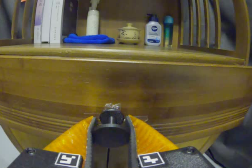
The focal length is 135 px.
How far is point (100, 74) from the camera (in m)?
0.15
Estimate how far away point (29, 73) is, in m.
0.15
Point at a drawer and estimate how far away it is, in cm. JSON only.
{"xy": [109, 88], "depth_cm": 15.2}
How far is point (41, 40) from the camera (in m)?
0.36
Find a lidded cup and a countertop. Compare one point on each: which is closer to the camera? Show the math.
Lidded cup: pixel (129, 33), depth ≈ 43.2 cm
Countertop: pixel (113, 53), depth ≈ 15.7 cm
Compare the depths: 15.7 < 43.2
Answer: countertop
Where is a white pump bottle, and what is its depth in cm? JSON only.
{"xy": [92, 17], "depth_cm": 45.4}
